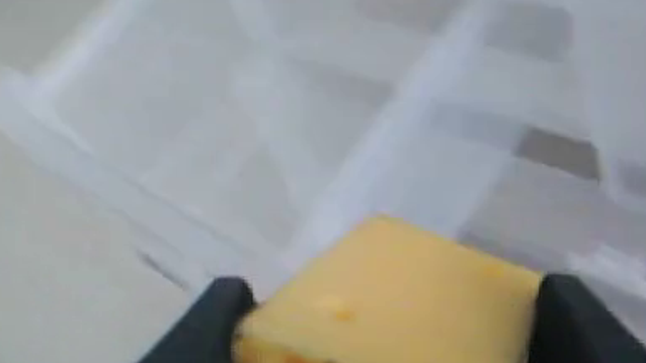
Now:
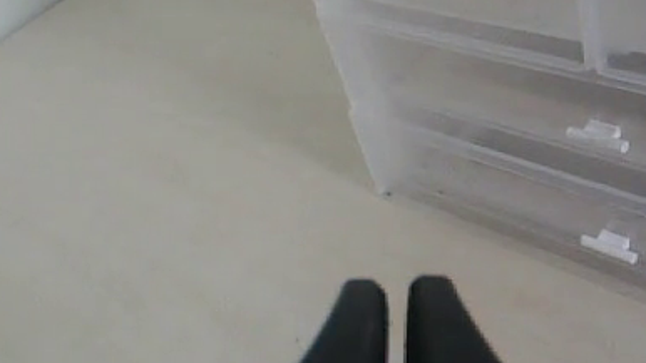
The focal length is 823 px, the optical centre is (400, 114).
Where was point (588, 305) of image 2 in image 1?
out of view
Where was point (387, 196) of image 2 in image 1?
hidden
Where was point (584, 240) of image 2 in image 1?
out of view
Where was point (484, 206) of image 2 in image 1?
hidden
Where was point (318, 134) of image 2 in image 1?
[262, 184]
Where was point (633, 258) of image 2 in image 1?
out of view
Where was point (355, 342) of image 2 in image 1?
on the gripper
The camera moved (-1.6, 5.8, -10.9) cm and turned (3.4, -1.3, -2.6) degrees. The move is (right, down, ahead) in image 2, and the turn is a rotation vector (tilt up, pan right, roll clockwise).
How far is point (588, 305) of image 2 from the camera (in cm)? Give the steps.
Match in image 1: out of view, so can't triangulate
Depth by eye: about 45.7 cm
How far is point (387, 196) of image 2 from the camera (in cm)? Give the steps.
Match in image 1: hidden, so can't triangulate
Depth by eye: about 56.8 cm
